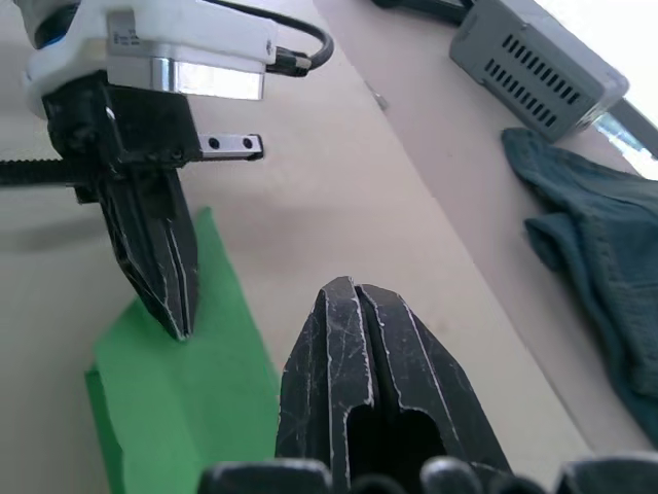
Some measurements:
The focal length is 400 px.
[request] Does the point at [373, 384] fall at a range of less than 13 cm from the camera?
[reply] yes
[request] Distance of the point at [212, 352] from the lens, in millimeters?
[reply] ~174 mm
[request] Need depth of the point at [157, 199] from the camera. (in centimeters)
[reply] ~16.8 cm
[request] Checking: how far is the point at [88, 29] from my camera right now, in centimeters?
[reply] ~12.7 cm
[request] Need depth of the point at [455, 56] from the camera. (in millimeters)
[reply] ~514 mm
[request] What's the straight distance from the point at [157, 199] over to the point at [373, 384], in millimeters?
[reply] ~138 mm
